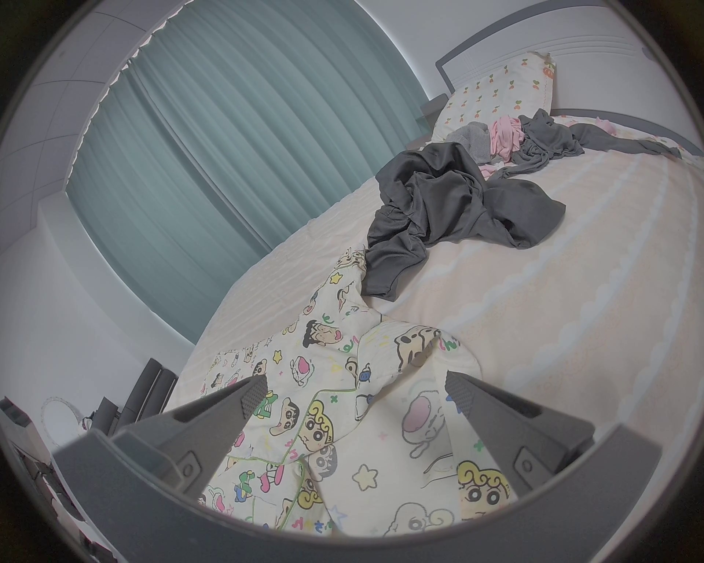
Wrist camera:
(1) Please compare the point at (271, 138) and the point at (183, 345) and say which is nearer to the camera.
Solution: point at (271, 138)
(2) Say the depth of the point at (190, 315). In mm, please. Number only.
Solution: 1662
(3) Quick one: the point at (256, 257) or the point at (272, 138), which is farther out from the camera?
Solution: point at (256, 257)
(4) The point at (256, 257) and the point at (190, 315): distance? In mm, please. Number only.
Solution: 1137
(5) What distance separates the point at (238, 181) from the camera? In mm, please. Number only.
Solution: 1149
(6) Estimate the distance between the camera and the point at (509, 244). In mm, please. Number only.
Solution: 182
